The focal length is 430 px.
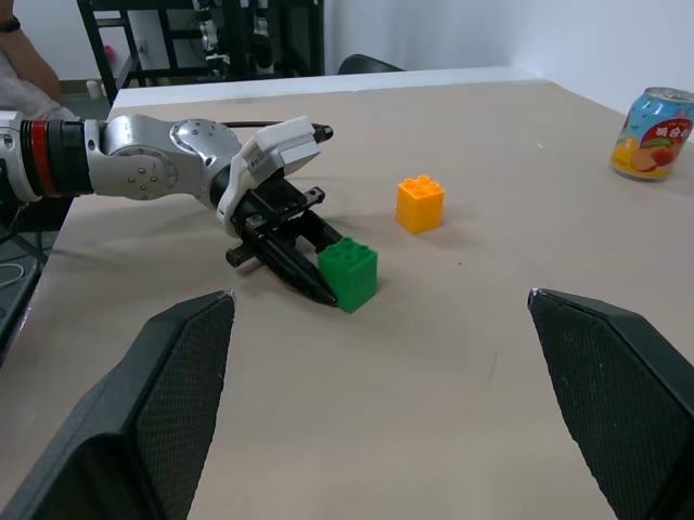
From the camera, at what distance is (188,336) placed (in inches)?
2.96

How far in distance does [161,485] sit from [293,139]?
0.856 ft

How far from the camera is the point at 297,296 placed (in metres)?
0.318

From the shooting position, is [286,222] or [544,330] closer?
[544,330]

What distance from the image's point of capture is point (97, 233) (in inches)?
15.16

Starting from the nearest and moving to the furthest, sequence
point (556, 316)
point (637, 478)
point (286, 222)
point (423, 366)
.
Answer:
point (637, 478), point (556, 316), point (423, 366), point (286, 222)

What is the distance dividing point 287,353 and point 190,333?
0.664 feet

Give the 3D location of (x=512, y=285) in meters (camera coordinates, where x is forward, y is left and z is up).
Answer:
(0.331, -0.132, -0.020)

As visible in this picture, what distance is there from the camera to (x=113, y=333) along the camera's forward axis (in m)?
0.289

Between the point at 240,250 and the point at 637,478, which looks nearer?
the point at 637,478

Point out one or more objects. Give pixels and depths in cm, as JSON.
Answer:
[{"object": "green cube", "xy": [348, 274], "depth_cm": 29.0}]

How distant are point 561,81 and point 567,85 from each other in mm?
17

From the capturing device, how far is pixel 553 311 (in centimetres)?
9.1

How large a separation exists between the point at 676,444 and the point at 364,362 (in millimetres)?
214

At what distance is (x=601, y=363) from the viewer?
0.075 metres

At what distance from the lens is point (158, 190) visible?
34.0 centimetres

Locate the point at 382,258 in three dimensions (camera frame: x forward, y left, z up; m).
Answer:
(0.358, -0.034, 0.001)

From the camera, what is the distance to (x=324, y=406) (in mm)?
242
